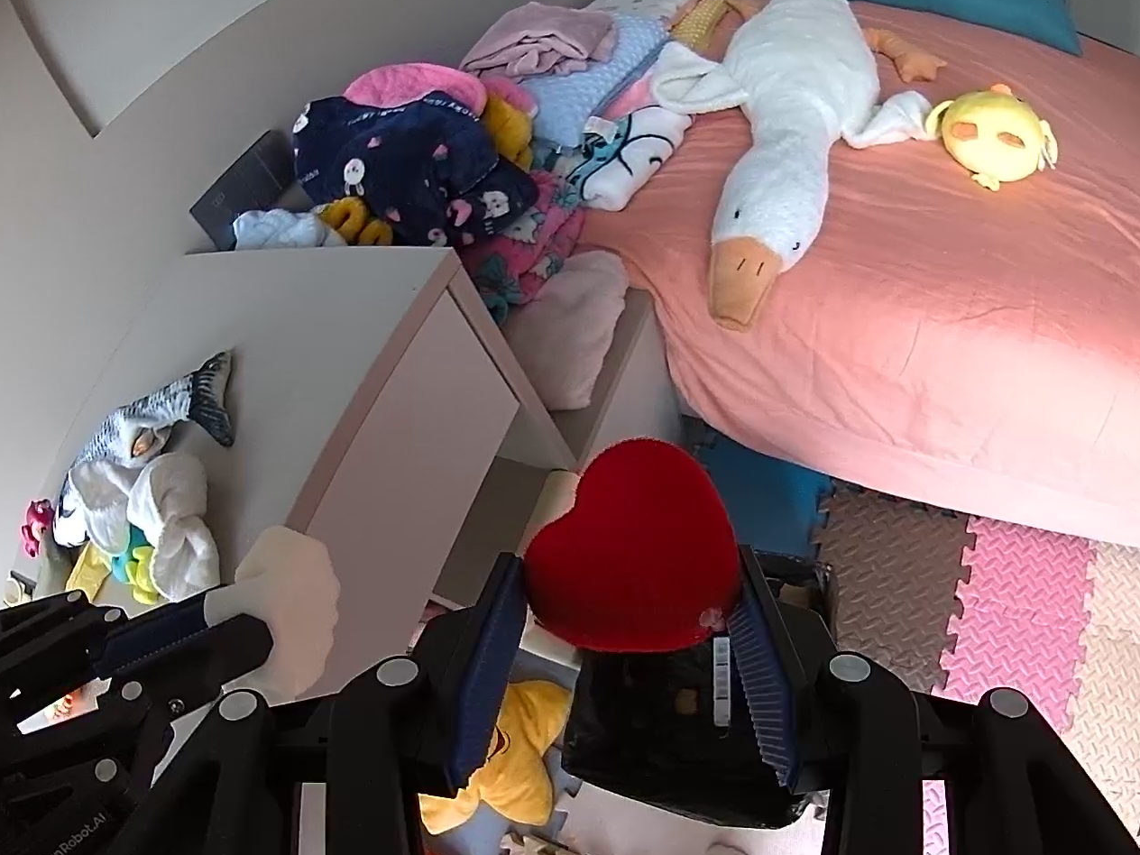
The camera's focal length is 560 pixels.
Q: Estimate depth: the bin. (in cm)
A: 77.8 cm
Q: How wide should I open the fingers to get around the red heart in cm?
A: 3.9 cm
